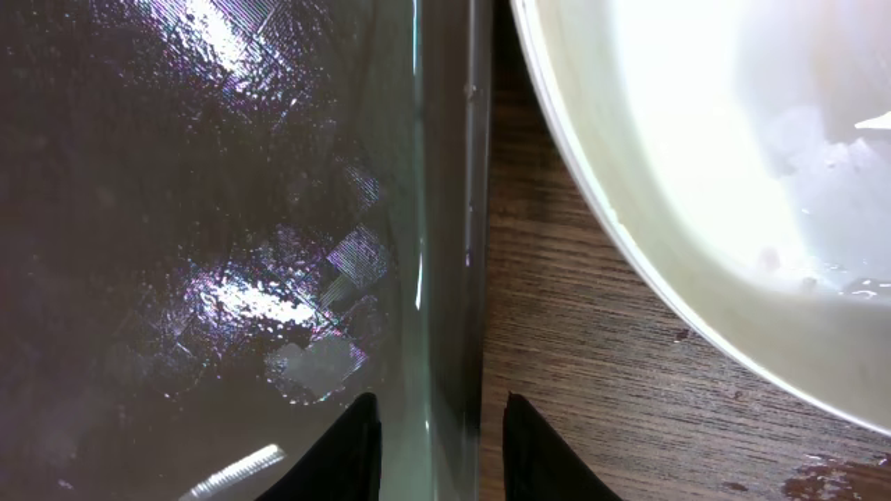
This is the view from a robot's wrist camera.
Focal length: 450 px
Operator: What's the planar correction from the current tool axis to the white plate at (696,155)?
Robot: right by 4.4 cm / up by 5.4 cm
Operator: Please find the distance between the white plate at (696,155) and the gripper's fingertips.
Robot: 7.0 cm
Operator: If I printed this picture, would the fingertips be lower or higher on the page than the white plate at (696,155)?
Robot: lower
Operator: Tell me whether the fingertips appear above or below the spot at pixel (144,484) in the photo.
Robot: above
